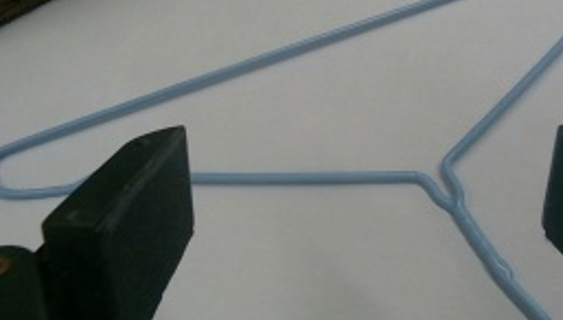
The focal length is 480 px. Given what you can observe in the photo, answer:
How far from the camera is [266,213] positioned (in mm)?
208

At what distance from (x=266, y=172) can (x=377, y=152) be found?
52 mm

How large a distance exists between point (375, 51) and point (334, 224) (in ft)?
0.337

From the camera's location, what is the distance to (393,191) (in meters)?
0.201

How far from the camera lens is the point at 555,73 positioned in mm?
219

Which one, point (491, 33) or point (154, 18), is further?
point (154, 18)

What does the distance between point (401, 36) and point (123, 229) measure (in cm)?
21.6

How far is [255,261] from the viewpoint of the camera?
0.196m

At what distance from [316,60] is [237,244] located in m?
0.109

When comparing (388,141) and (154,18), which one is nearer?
(388,141)

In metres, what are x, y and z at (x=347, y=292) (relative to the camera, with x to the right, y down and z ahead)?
(0.025, 0.050, 0.182)

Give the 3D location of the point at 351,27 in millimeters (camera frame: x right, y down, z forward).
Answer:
(40, -75, 263)

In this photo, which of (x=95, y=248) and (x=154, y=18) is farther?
(x=154, y=18)

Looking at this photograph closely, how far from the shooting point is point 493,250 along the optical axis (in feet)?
0.581

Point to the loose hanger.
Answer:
[320, 44]

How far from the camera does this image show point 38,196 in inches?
9.25

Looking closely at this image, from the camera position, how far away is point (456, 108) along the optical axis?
0.718 ft

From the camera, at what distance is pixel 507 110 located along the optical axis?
21.3cm
